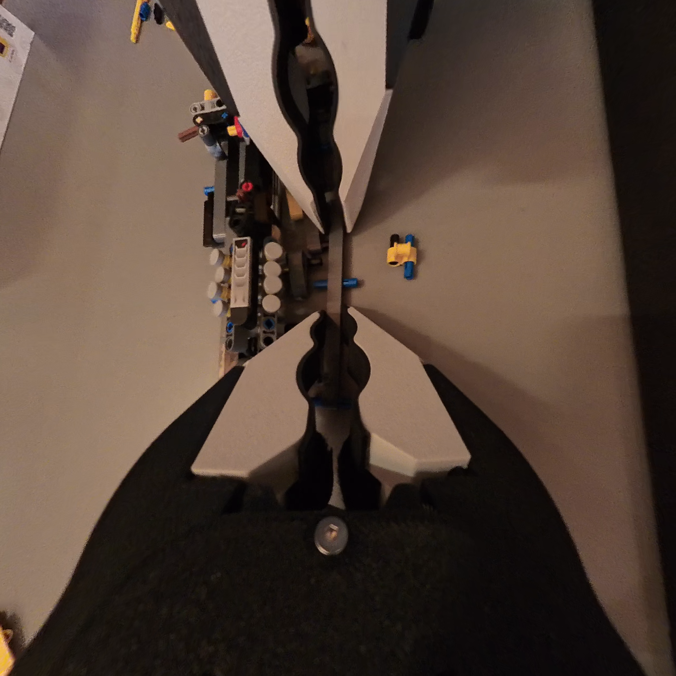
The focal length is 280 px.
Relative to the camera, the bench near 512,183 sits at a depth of 6 inches.
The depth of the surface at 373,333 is 4 inches.
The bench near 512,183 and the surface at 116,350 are 10 inches apart.
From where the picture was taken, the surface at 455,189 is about 6 inches away.
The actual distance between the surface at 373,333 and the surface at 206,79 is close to 9 inches.
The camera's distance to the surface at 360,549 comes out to 2 inches.
